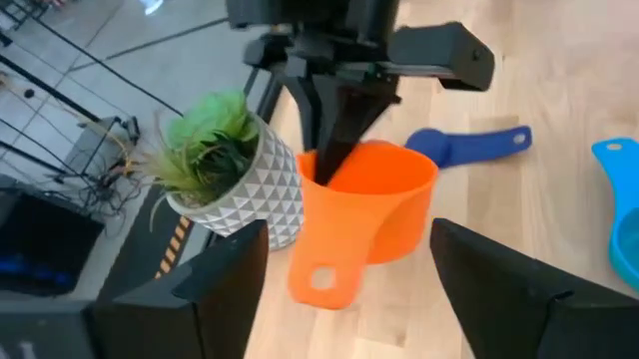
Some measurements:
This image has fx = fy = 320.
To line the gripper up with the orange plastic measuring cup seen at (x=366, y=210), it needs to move 1.0 cm right.
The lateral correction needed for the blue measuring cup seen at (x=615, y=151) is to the right.
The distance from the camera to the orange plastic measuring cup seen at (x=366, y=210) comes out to 14.9 cm.
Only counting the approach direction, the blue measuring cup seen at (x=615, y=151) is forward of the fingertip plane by 15.9 cm.
